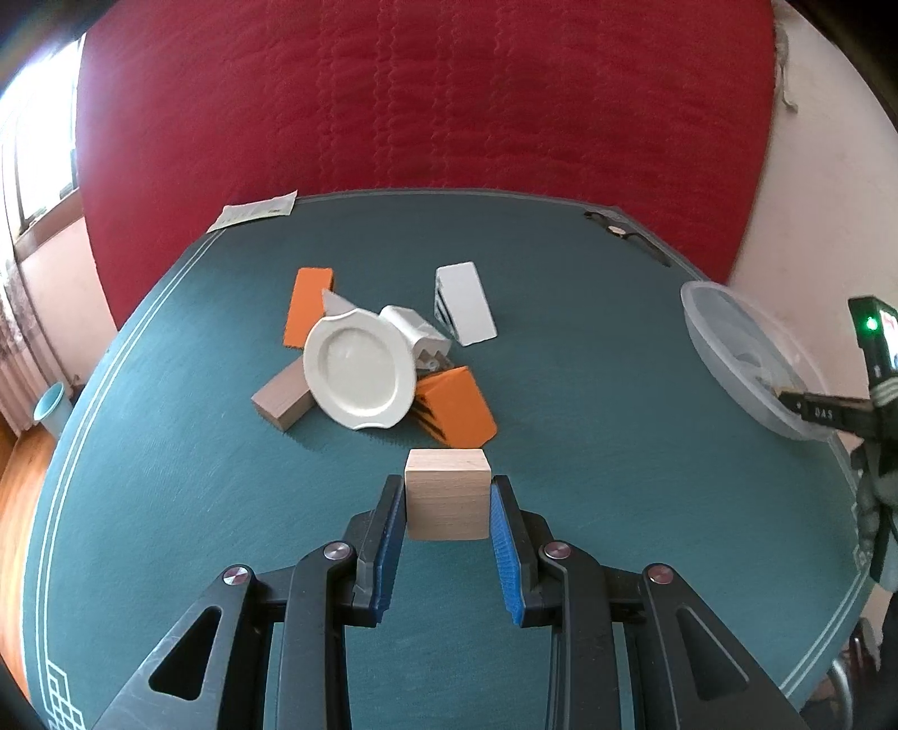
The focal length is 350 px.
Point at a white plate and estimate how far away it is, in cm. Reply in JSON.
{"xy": [357, 358], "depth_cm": 17.2}
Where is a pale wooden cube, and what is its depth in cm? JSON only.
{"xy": [447, 482], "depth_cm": 11.3}
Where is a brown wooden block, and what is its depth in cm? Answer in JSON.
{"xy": [285, 396], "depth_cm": 17.9}
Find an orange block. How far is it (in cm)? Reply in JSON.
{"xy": [307, 308], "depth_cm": 22.4}
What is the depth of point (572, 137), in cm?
49.6
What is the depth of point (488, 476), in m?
0.115
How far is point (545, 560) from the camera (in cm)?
7.2
